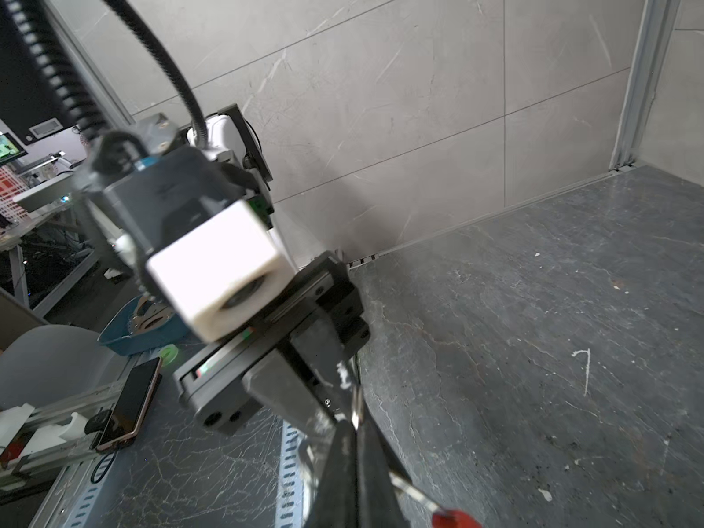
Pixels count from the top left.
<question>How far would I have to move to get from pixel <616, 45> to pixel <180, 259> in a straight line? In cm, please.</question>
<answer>88.3 cm</answer>
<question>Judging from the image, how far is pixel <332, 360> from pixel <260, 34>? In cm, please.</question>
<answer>61.0 cm</answer>
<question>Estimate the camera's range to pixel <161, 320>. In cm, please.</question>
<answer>75.7 cm</answer>
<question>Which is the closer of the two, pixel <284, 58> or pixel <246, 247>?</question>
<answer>Pixel <246, 247></answer>
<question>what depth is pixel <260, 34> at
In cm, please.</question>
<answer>54.2 cm</answer>
